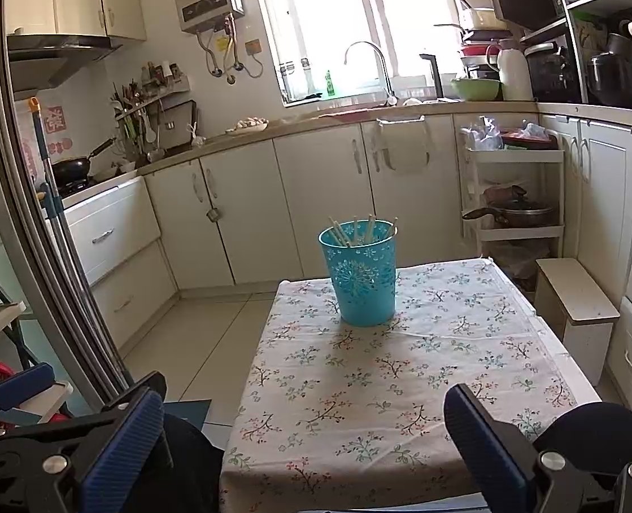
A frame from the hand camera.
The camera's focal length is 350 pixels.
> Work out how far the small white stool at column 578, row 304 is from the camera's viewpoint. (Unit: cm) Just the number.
76.6
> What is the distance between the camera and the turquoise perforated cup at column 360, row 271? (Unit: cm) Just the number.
55.5
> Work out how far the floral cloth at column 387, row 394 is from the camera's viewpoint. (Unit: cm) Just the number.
43.8
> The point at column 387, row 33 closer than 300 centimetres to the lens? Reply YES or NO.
YES
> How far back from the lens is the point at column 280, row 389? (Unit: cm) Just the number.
48.8
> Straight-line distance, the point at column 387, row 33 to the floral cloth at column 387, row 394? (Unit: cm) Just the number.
186.5
